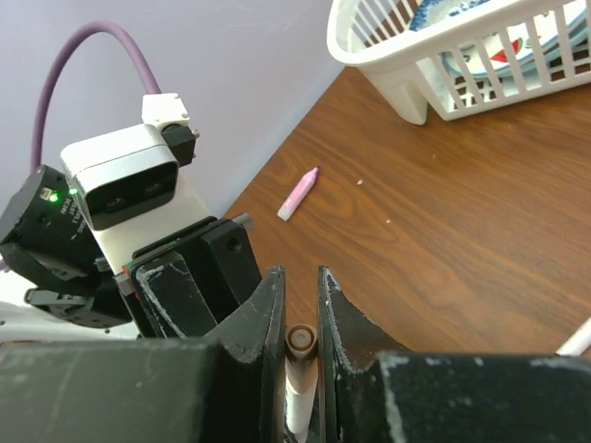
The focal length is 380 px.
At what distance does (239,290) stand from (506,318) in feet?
0.923

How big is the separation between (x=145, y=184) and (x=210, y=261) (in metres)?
0.052

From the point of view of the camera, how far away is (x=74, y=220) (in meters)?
0.229

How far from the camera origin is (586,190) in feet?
1.170

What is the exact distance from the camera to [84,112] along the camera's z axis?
1.878 feet

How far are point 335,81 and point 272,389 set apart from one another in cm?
69.1

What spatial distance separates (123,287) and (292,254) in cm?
38.9

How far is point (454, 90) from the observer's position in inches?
16.90

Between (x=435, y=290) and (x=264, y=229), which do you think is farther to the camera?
(x=264, y=229)

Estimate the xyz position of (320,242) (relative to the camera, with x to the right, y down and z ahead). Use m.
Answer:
(0.036, 0.030, 0.542)

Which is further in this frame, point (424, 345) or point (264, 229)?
point (264, 229)

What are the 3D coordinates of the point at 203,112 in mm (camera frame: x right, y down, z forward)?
(-156, -186, 655)

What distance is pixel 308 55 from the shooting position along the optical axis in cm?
69.5

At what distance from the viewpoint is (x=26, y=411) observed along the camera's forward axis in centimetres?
3.1

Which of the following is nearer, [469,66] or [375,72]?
[375,72]

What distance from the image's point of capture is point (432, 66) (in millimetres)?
416

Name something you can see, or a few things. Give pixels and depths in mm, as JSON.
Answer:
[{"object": "white barrel", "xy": [298, 403], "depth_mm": 159}, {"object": "pink pen", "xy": [298, 193], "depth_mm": 602}]

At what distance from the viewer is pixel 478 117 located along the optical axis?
472 millimetres
